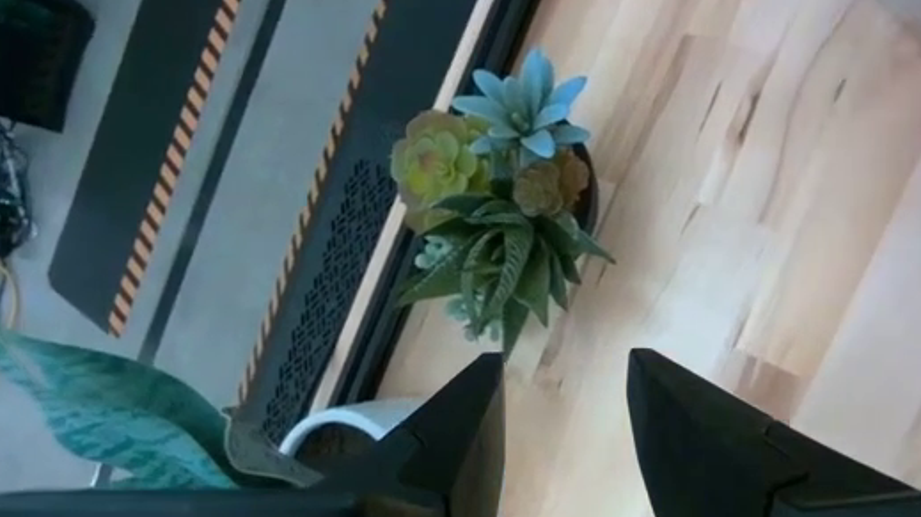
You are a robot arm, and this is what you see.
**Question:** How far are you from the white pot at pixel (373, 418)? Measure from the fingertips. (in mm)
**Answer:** 217 mm

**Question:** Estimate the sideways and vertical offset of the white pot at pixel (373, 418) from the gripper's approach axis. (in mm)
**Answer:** Left: 83 mm, down: 118 mm

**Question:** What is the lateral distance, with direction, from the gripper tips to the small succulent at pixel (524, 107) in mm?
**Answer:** Left: 5 mm

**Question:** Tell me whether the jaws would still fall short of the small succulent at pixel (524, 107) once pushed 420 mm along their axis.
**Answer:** No

